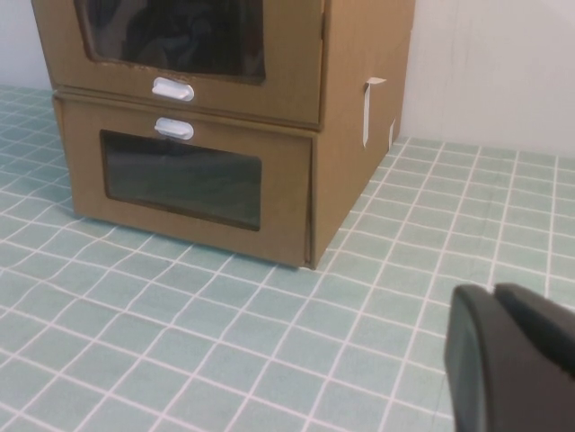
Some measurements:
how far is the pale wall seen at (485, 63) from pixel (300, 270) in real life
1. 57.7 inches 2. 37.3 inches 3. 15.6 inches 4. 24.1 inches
3.

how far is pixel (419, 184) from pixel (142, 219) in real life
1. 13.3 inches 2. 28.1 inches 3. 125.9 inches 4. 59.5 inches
1.

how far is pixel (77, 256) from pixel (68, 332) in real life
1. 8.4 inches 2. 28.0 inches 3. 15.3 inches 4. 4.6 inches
4.

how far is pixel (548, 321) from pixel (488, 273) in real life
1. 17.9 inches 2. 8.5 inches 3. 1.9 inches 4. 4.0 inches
1.

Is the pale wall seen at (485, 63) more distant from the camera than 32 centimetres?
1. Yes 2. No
1.

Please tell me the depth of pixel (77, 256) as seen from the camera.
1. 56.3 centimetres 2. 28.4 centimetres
1.

